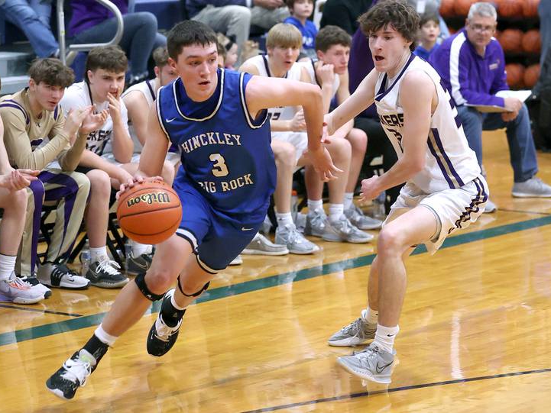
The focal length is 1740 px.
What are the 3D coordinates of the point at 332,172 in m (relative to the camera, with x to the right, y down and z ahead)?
(0.28, -0.17, 8.45)

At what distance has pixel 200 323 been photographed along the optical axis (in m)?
9.32

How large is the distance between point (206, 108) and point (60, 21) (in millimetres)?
5787

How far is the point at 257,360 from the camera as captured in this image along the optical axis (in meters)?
8.17

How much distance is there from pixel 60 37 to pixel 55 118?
2264mm

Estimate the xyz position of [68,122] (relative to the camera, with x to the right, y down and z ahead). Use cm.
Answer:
(-127, -51, 1063)

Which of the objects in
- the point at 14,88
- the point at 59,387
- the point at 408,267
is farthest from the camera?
the point at 14,88

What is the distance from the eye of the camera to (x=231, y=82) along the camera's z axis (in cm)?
765

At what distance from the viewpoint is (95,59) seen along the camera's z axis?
36.3ft

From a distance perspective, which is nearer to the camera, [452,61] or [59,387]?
[59,387]

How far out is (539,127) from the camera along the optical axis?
18930 mm

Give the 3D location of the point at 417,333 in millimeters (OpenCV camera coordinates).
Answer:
(723, 645, 8834)

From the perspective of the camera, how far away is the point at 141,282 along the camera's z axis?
7280mm

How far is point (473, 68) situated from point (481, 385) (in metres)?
7.71

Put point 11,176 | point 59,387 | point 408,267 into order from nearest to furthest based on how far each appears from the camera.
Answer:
1. point 59,387
2. point 11,176
3. point 408,267

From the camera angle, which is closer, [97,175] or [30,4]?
[97,175]

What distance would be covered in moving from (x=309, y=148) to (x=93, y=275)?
3190 millimetres

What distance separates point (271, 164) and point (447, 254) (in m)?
4.23

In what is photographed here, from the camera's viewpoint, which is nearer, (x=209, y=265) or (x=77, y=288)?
(x=209, y=265)

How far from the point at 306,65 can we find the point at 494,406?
6.57 m

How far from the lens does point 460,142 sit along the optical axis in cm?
804

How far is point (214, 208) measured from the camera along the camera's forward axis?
25.9ft

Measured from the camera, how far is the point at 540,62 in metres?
20.1
